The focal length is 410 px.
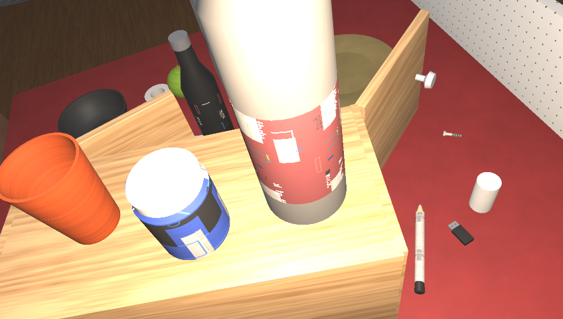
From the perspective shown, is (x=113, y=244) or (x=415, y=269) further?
(x=415, y=269)

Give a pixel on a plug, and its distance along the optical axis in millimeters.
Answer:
(461,233), 589 millimeters

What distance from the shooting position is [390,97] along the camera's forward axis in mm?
582

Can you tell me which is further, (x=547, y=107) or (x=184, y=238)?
(x=547, y=107)

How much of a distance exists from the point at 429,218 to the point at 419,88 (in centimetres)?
23.0

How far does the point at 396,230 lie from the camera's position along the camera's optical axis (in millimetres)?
395

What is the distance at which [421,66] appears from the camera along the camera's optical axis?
0.67 meters

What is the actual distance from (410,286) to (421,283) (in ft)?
0.06

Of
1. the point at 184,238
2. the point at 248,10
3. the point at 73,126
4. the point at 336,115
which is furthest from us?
the point at 73,126

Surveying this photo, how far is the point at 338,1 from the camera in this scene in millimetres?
1018

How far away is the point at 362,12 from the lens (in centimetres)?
97.3

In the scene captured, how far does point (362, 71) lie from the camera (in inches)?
33.08

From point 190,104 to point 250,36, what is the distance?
1.558ft

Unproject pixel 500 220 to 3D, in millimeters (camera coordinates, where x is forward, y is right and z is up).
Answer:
(599, 319, -90)

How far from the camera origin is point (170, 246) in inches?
15.18

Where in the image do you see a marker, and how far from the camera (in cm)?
(419, 252), 57.7 cm

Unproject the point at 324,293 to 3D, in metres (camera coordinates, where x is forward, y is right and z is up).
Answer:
(0.429, 0.045, -0.140)

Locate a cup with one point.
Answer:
[70, 198]

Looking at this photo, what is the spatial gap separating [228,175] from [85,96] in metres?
0.56

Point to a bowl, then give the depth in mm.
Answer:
(91, 111), 885 mm

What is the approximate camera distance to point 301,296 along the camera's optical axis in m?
0.43
